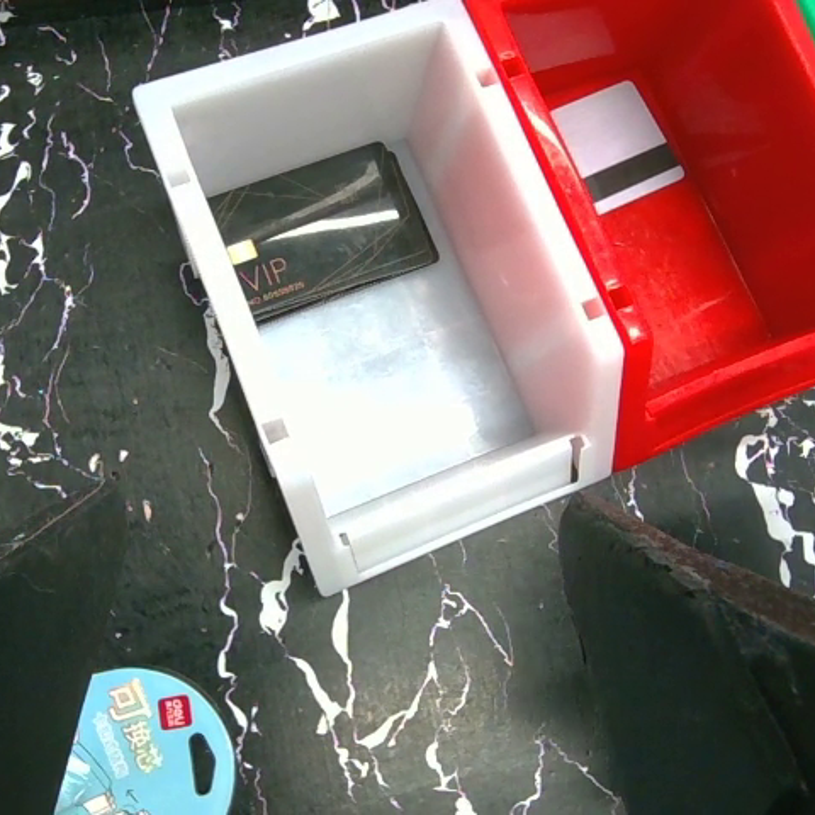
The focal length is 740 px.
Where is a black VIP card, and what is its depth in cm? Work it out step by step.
Position in the image: (323, 230)
Opposite edges: (302, 166), (344, 290)
Span in the image = sqrt((344 - 302)**2 + (290 - 166)**2) = 131 px
True span ~ 5.7 cm
Depth = focal length * true span / span in the image = 740 * 5.7 / 131 = 32.2 cm
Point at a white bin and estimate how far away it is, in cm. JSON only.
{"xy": [433, 386], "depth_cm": 31.1}
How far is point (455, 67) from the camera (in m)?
0.258
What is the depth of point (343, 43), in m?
0.250
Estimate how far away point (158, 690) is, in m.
0.280
